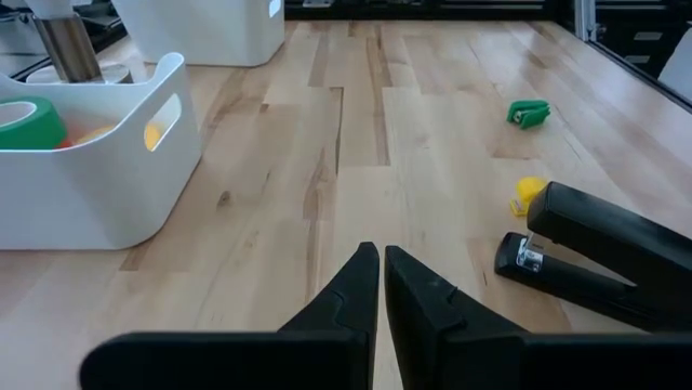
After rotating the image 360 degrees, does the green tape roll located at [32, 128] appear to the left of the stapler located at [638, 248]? yes
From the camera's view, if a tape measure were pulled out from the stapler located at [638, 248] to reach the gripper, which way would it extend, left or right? left
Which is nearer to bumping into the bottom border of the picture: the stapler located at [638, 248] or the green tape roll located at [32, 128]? the stapler
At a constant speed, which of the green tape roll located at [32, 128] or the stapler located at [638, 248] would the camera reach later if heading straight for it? the green tape roll
